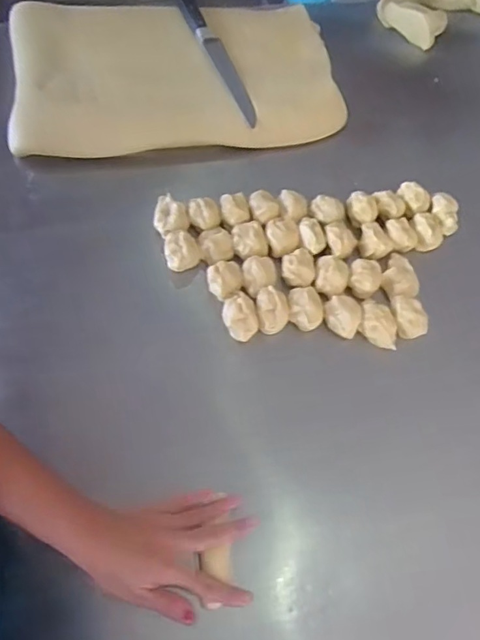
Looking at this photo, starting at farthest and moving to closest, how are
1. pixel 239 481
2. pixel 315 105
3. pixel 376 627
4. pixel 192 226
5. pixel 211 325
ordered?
pixel 315 105
pixel 192 226
pixel 211 325
pixel 239 481
pixel 376 627

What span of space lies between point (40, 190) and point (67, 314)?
0.218 metres

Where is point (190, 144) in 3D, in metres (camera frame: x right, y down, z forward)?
(-0.079, -0.279, 0.826)

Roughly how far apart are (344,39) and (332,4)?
7.4 cm

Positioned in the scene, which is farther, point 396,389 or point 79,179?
point 79,179

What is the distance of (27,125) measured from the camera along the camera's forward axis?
865mm

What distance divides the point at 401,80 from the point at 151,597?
938 millimetres

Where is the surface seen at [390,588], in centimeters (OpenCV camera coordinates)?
(15.4, 27.4, 53.2)

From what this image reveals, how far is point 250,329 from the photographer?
2.123 ft

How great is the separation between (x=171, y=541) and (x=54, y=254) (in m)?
0.416

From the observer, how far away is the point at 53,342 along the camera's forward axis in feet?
2.195

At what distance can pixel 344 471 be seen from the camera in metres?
0.596

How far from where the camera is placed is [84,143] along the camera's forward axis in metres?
0.850

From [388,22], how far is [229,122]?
45.4cm

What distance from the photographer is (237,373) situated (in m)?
0.658

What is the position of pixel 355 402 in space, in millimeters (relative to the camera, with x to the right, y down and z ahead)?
(139, 100, 630)

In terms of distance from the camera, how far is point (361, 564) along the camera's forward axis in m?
0.545

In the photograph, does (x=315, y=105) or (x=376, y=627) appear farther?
(x=315, y=105)

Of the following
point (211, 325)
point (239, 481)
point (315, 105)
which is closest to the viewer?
point (239, 481)

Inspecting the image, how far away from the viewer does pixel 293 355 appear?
2.179 ft

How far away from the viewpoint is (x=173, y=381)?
0.660 m

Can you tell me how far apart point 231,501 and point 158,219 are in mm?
385

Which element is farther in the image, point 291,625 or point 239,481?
point 239,481
